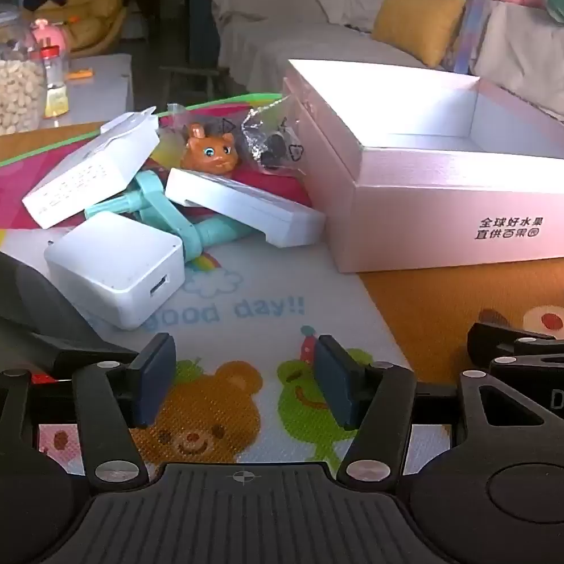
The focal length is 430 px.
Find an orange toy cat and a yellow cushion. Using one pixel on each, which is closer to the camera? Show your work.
Orange toy cat: at (213, 155), depth ≈ 25.3 cm
Yellow cushion: at (419, 24), depth ≈ 117.6 cm
Compare the depths: 25.3 < 117.6
Closer to the camera: orange toy cat
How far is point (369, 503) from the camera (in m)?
0.052
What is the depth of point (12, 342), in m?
0.111
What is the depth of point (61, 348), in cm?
10.8
